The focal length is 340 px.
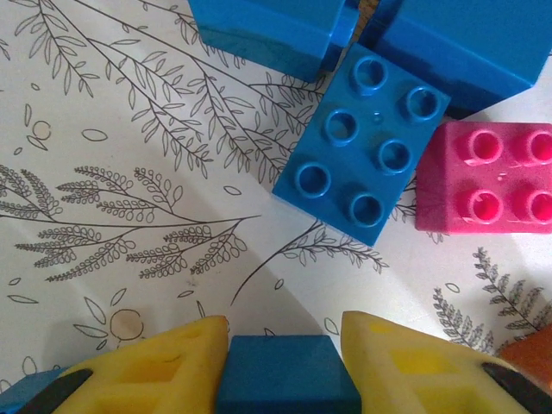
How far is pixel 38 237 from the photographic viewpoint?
10.6 centimetres

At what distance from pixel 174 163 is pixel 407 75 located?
0.07 meters

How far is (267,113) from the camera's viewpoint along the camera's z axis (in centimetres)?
10.9

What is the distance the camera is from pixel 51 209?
10.6 centimetres

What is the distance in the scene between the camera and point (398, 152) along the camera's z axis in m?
0.09

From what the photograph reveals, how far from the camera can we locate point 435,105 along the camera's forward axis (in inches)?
3.46

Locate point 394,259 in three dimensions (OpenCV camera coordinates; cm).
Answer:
(3.8, 1.7, 11.1)

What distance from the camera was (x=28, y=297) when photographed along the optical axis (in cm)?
10.5

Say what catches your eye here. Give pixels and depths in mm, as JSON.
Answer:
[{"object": "pink brick", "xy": [482, 177], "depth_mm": 91}, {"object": "blue lego", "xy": [286, 379], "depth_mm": 78}, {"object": "blue six-stud brick", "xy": [358, 142], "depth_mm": 90}]

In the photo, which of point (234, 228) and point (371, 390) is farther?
point (234, 228)

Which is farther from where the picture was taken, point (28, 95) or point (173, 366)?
point (28, 95)

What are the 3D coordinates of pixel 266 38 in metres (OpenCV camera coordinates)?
(-0.003, -0.046, 0.090)

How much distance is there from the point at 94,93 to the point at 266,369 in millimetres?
98

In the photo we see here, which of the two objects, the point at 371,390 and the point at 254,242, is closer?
the point at 371,390

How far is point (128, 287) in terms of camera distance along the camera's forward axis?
10.7 centimetres

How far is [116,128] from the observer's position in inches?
4.22

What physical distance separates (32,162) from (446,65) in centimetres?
12.6
